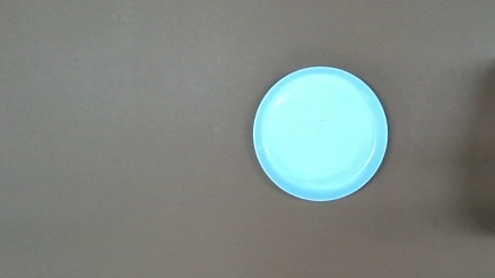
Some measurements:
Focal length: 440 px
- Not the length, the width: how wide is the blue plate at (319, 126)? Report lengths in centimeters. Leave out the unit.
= 18.5
